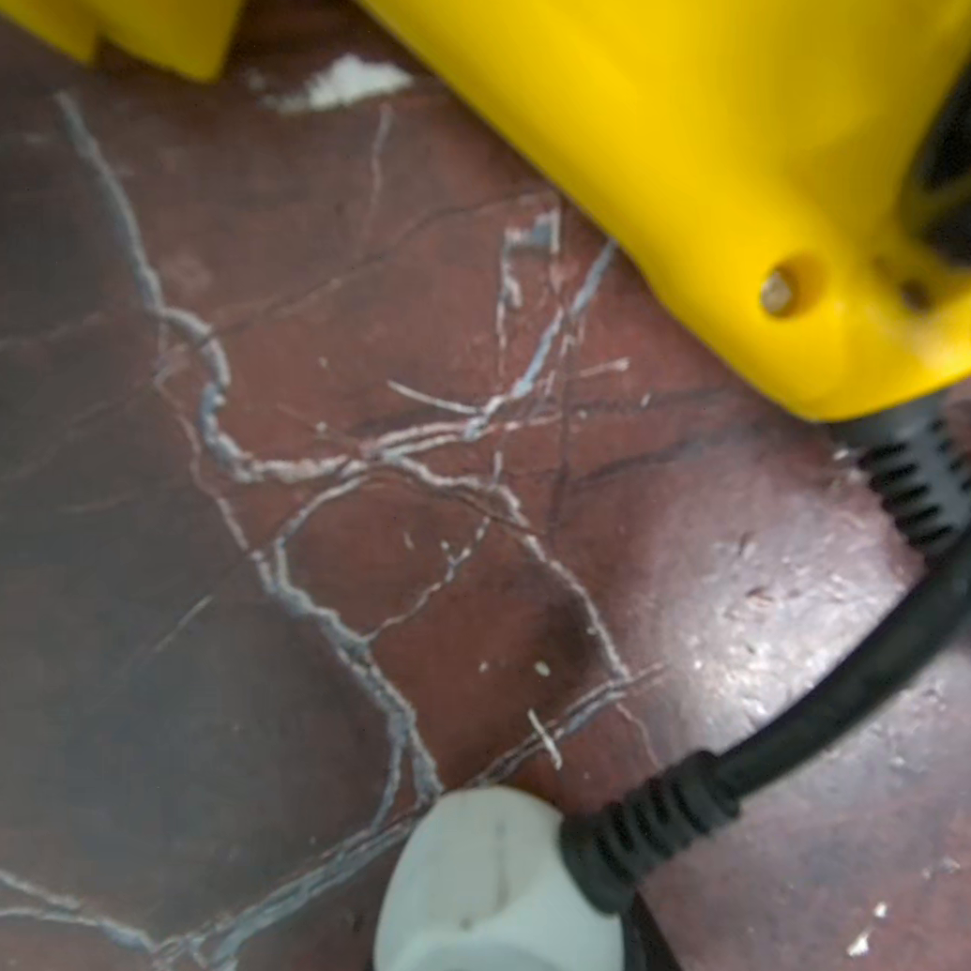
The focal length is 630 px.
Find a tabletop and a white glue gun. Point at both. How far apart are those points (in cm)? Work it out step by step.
Tabletop: at (6, 580), depth ≈ 8.5 cm
White glue gun: at (485, 901), depth ≈ 6.7 cm
Gap in the image plane ≈ 7.3 cm
Depth gap = 8.5 - 6.7 = 1.8 cm
Distance = √(gap in the image plane² + depth gap²) = √(7.3² + 1.8²) = 7.5 cm
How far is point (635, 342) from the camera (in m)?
0.08
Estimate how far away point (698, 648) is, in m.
0.09
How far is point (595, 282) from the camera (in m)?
0.07
